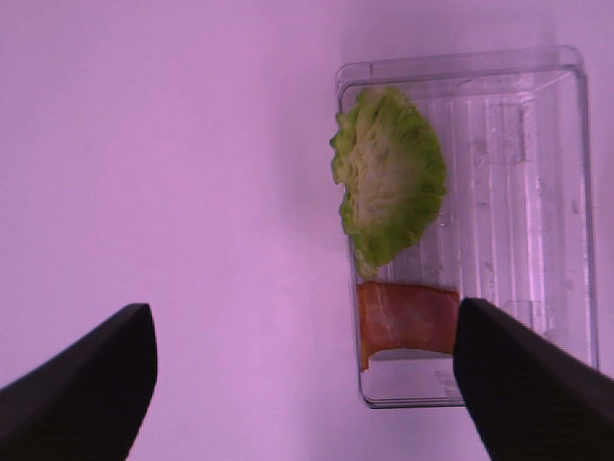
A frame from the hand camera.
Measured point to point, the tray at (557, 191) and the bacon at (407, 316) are 12.6cm apart.
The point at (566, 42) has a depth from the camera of 30.1cm.
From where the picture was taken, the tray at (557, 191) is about 30.9cm away.
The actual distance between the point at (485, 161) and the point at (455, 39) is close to 8.1cm.
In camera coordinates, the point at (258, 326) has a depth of 33.1cm.
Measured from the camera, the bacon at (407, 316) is 31.8cm away.
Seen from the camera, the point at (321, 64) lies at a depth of 31.1cm.
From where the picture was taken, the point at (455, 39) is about 30.5cm away.
